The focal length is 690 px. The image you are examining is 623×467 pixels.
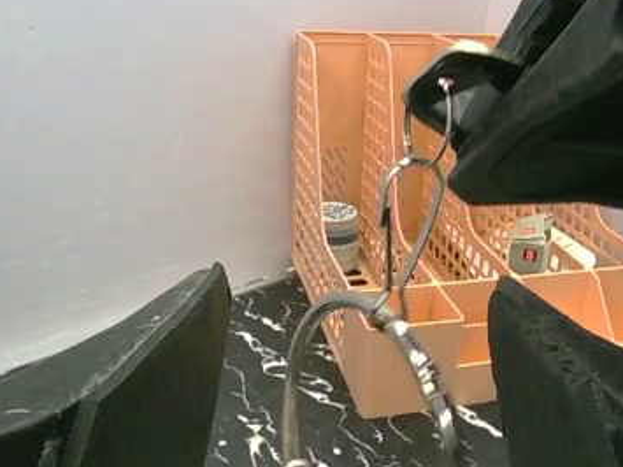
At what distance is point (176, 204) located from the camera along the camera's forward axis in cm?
72.8

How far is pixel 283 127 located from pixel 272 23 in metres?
0.12

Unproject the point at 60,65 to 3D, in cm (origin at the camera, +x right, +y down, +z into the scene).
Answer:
(-21.9, -14.8, 61.4)

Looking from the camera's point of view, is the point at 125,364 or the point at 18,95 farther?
the point at 18,95

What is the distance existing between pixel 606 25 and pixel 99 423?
0.258 feet

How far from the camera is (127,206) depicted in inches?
27.32

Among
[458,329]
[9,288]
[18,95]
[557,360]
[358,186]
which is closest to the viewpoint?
[557,360]

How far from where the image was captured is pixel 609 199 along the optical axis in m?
0.13

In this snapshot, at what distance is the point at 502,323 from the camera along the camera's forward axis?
0.417 feet

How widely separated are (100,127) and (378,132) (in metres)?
0.28

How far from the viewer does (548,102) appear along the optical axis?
10.3 cm

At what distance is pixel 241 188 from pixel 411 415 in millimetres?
321

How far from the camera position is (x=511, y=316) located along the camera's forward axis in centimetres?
12.0

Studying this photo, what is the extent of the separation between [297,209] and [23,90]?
12.55 inches

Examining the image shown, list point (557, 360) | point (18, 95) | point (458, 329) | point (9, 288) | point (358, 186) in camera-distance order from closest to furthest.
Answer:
point (557, 360) → point (458, 329) → point (18, 95) → point (9, 288) → point (358, 186)

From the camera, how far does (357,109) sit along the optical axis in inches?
31.09

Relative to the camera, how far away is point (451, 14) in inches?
33.95

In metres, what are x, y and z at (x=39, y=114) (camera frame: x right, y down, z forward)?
(-0.237, -0.104, 0.617)

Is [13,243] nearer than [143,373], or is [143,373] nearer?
[143,373]

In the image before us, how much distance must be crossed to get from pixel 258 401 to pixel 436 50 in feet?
1.42

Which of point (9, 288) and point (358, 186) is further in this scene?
point (358, 186)

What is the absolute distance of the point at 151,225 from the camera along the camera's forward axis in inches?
28.25

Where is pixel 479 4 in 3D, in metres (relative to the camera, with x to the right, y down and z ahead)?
(0.222, -0.302, 0.881)
